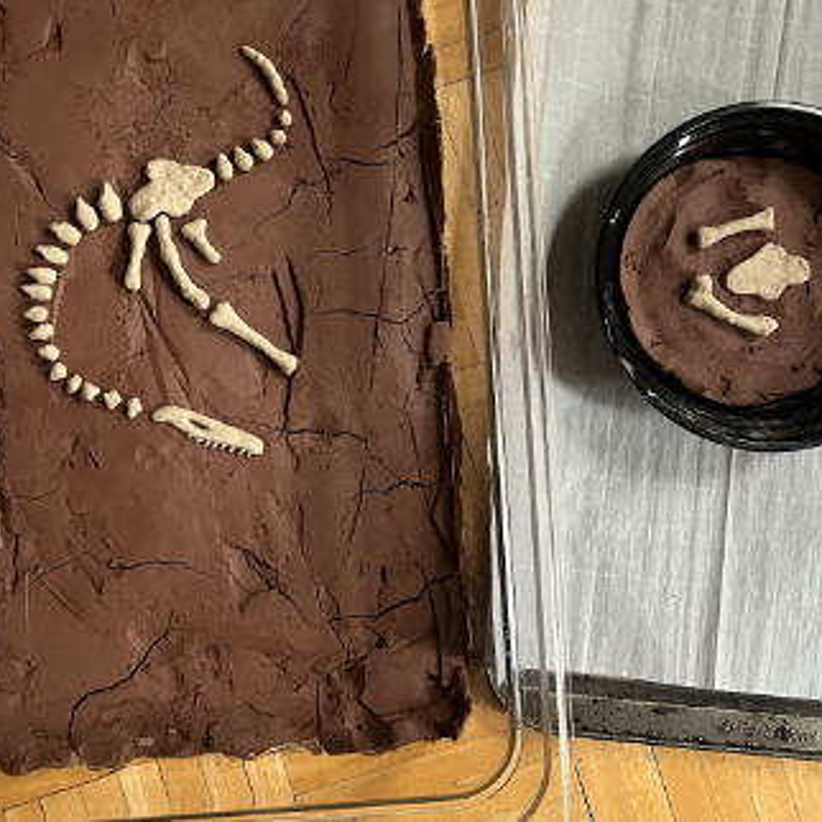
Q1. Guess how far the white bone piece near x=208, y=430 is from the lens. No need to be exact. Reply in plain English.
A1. Depth: 564 mm.

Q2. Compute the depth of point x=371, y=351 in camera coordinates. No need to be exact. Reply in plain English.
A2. Point x=371, y=351 sits about 568 mm away.

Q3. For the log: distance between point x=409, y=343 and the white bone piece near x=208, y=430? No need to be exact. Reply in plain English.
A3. They're about 91 mm apart.

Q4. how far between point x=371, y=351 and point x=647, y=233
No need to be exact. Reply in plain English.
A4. Around 123 mm, point to point.

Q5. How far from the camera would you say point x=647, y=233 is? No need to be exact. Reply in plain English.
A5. 561 mm.

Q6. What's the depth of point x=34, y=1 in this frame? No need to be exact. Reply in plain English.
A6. I'd say 566 mm.

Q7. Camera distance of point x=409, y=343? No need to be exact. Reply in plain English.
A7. Point x=409, y=343 sits about 569 mm away.

